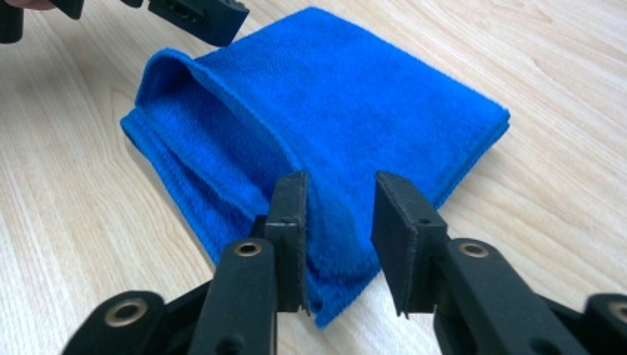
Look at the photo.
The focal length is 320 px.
### Pixel <547, 227> is how far from the camera?
1: 62.7 centimeters 2: 15.5 centimeters 3: 7.7 centimeters 4: 31.2 centimeters
2

### how about pixel <533, 209>, is it farther than 40 centimeters from the camera
1: No 2: Yes
1

### Can you tell if pixel <525, 133> is closer to the camera than pixel <575, 275>?
1: No 2: Yes
1

### Along the viewing direction, how far away is pixel <107, 22>?
1: 9.2 centimeters 2: 24.0 centimeters 3: 14.9 centimeters
2

### How far does pixel <166, 197> lie from the point of view of this shot?
1: 6.4 centimeters 2: 10.3 centimeters 3: 16.3 centimeters
3

### What is the direct line distance between pixel <564, 157> and pixel <547, 227>?
1: 2.8 centimeters 2: 4.8 centimeters
2

### Could you estimate how far pixel <564, 157> is from the camera?
1: 10.0 centimeters 2: 5.7 centimeters 3: 17.6 centimeters
3

